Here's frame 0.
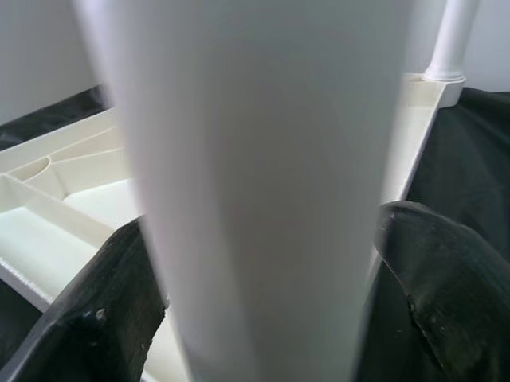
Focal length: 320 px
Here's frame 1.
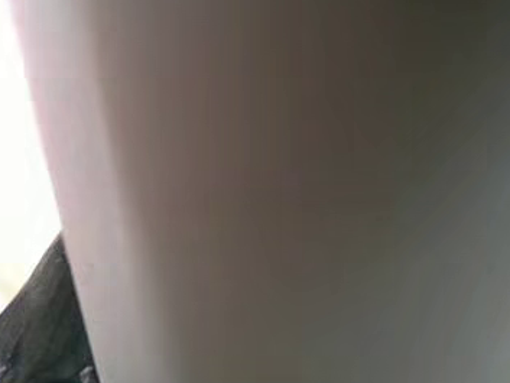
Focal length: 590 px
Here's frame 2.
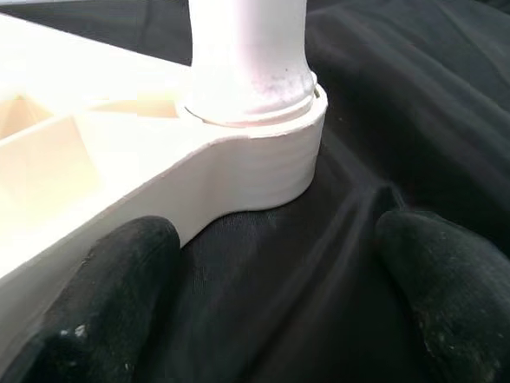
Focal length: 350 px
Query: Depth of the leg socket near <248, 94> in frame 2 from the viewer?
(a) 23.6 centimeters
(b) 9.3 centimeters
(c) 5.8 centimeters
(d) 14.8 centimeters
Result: b
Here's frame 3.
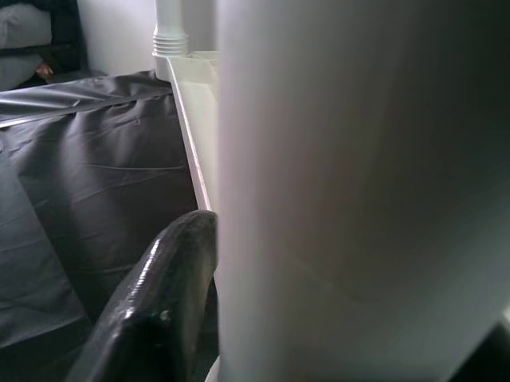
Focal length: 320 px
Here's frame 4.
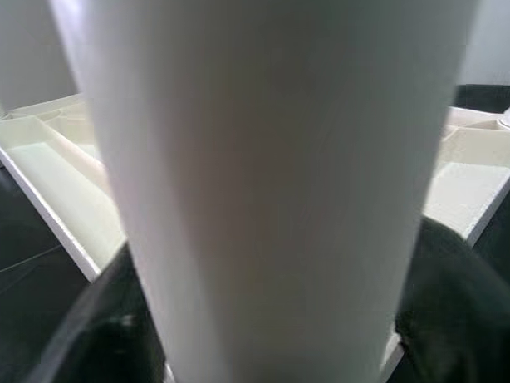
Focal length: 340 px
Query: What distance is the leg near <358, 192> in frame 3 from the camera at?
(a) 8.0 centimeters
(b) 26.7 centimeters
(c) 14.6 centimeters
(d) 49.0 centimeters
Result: a
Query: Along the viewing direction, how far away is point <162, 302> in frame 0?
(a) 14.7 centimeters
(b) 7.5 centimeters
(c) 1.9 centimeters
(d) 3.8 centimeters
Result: b
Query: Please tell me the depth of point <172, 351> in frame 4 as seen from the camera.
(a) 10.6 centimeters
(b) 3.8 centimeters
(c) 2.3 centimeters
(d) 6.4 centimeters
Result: d
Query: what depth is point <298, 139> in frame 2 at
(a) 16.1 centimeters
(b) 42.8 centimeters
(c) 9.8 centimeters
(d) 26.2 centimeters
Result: c
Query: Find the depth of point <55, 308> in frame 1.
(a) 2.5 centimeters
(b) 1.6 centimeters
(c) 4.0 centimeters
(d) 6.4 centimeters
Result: d
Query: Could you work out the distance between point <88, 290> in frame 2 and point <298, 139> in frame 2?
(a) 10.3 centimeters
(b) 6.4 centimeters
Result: b
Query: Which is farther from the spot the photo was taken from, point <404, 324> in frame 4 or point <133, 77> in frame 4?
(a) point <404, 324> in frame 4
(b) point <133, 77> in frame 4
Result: a
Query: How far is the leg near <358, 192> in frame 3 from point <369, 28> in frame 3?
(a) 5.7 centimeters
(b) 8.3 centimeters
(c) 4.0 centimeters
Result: c
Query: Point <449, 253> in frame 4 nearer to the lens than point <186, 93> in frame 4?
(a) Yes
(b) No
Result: b
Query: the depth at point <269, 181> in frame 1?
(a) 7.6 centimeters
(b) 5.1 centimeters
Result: b
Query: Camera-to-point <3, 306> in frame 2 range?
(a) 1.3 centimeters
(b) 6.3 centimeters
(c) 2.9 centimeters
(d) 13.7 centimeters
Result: b
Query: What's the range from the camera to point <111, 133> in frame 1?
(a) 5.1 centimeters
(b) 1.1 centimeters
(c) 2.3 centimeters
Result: a
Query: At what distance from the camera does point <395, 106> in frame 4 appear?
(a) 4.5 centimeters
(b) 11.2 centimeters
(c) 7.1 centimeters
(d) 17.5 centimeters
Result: a
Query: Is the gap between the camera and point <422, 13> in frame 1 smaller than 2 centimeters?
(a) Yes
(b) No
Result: b
